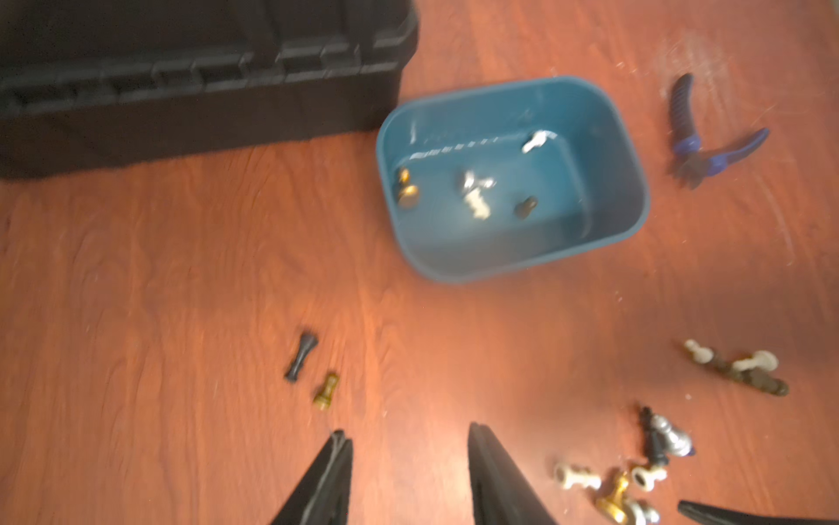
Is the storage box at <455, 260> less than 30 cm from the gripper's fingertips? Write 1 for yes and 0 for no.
1

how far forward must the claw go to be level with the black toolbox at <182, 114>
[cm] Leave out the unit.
21.7

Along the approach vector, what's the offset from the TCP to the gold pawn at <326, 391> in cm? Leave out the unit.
12.9

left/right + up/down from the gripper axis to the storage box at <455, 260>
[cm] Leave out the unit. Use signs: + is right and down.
(4.3, 4.8)

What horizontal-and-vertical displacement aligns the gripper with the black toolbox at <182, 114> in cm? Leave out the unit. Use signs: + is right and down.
(-19.9, -8.3)

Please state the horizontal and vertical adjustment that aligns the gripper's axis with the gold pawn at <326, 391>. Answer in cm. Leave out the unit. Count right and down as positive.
(-8.1, 13.0)

